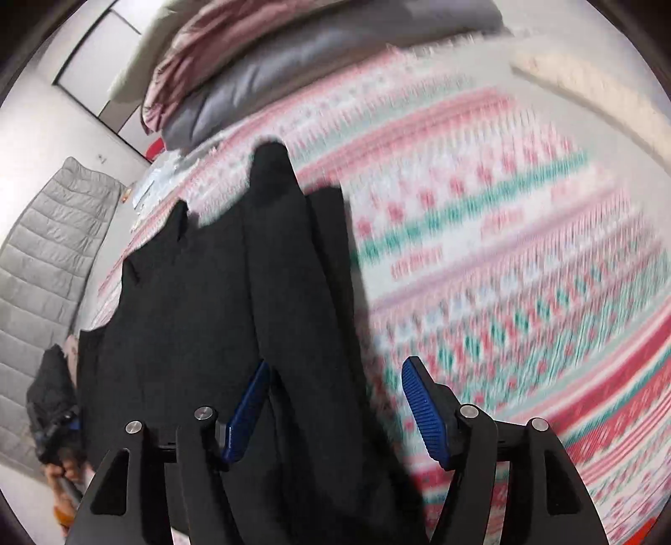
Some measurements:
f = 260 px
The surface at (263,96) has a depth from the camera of 43.5 cm.
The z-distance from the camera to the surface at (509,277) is 14.9 cm.
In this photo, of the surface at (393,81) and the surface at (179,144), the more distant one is the surface at (179,144).
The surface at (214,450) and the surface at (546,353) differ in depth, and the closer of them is the surface at (214,450).
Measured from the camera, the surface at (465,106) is 22.6 cm away.
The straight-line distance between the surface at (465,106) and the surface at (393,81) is 16.0 cm.
